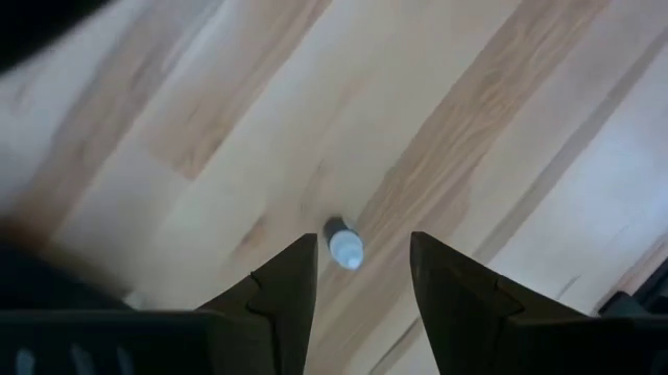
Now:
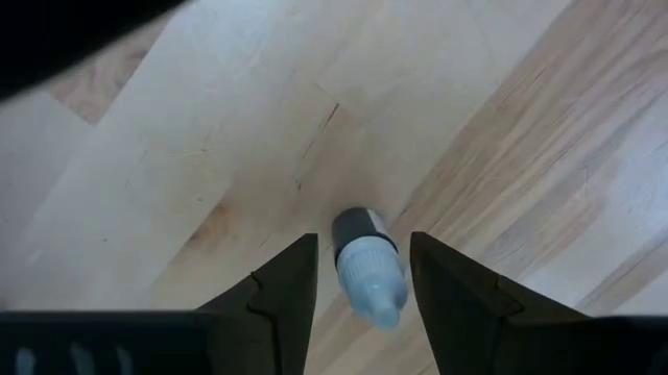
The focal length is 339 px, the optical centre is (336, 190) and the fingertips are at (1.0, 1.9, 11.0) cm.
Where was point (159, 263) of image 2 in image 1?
[223, 255]
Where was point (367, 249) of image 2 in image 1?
[344, 237]
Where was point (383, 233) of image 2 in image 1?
[350, 229]
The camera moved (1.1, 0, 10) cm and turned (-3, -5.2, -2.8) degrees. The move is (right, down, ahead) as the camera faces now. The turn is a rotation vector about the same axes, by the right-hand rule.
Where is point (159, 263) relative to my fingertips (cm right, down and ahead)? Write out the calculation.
Same point in image 1: (223, 255)
Lens distortion: small
Without the rotation = (223, 255) rotated by (3, 5.2, 2.8) degrees = (255, 231)
Parallax in x = 255 − 159 = 96 px
Pixels from centre = 255 − 336 = -81 px
Depth = (focal length × move right − pixels from centre × move ahead) ÷ parallax = (339 × 1.1 − (-81) × 10) ÷ 96 = (372.9 − (-810)) ÷ 96 = 1182.9 ÷ 96 = 12.3 cm
Right of the camera = (x − centre x) × depth ÷ focal length = (159 − 336) × 12.3 ÷ 339 = -6.4 cm
Down from the camera = (y − centre y) × depth ÷ focal length = (263 − 190) × 12.3 ÷ 339 = 2.6 cm
From the fingertips = (right, down, depth) − fingertips = (-6.4, 2.6, 12.3) − (1.0, 1.9, 11.0) = (-7.4, 0.7, 1.3) cm
Between the fingers? no
